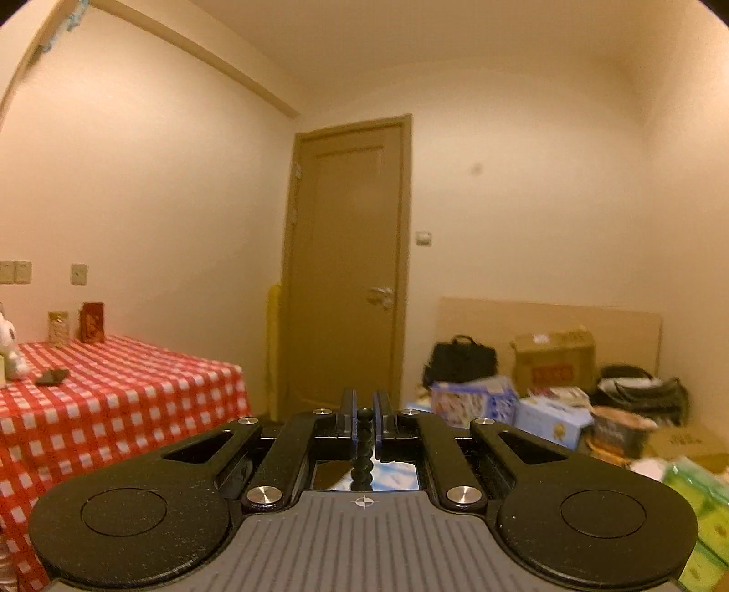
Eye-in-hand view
lens-to-point at x=167, y=290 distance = 1.59 metres
lens-to-point at x=550, y=305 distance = 1.62 metres
lens-to-point at x=278, y=351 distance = 2.38 metres
lens-to-point at x=464, y=170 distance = 1.88 metres
lens-to-point at x=100, y=227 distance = 1.20 metres
lens-to-point at x=160, y=354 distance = 1.06 metres
